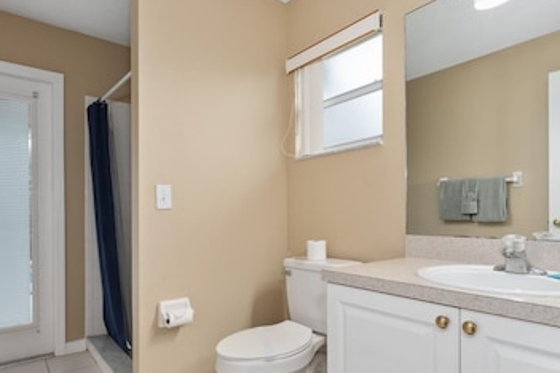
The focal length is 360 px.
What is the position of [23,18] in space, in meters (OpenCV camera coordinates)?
(-1.79, -1.15, 2.62)

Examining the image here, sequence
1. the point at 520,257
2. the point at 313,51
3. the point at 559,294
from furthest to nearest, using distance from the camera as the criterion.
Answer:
the point at 313,51 → the point at 520,257 → the point at 559,294

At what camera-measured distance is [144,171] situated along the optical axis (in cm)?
176

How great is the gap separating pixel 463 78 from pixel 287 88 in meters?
1.10

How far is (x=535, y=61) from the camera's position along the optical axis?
1.38m

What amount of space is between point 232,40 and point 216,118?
484 millimetres

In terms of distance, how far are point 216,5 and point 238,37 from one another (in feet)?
0.65

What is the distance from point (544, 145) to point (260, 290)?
1554 mm

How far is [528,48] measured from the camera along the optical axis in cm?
140

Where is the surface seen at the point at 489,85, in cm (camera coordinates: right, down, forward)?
(82, -39, 149)

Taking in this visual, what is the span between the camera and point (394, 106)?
1.79 metres

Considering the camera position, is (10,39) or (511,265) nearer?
(511,265)

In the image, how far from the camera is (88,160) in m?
2.75

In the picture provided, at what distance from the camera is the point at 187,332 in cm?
185

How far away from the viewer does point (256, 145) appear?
2220 mm

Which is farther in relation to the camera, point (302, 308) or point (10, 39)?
point (10, 39)

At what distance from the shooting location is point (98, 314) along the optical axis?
106 inches

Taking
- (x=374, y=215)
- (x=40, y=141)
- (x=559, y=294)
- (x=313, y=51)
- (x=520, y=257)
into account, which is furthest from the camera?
(x=40, y=141)

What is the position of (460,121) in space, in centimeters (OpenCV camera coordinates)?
(74, -26, 156)

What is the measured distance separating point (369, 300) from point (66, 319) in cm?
240

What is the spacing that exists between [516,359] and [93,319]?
2773 millimetres

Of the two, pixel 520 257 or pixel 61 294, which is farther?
pixel 61 294

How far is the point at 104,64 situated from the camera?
116 inches
